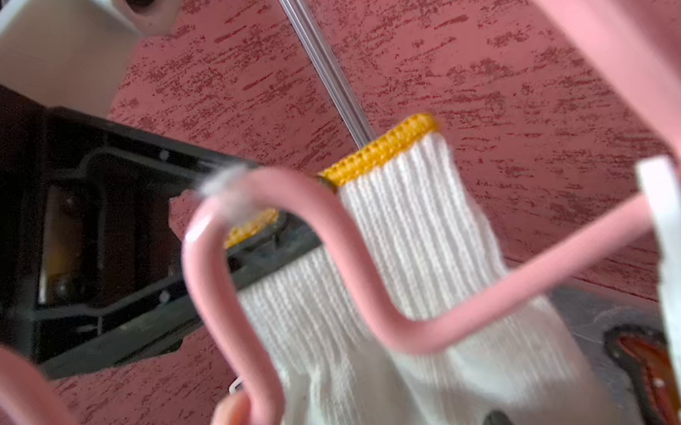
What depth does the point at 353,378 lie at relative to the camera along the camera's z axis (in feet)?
0.398

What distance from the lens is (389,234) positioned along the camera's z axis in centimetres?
11.6

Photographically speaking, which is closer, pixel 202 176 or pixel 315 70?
pixel 202 176

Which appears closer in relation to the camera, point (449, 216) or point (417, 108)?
point (449, 216)

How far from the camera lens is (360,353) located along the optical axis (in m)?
0.121

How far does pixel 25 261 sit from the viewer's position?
4.35 inches

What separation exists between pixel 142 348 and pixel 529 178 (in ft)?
1.793

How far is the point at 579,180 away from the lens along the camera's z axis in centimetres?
48.7

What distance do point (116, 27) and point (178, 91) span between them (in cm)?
63.4

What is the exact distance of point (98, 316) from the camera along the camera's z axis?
0.108 m

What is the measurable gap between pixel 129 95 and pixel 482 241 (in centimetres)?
73.4

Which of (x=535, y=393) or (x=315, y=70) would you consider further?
(x=315, y=70)

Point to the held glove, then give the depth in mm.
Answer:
[408, 236], 115 mm

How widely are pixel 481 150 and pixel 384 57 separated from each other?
0.215 m

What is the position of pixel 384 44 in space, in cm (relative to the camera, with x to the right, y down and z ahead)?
(7.1, -25.0, 65.2)

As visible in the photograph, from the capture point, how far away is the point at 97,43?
0.483ft

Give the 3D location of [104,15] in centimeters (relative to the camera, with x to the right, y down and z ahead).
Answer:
(-7.7, -6.1, 14.4)

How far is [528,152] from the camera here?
1.741 ft
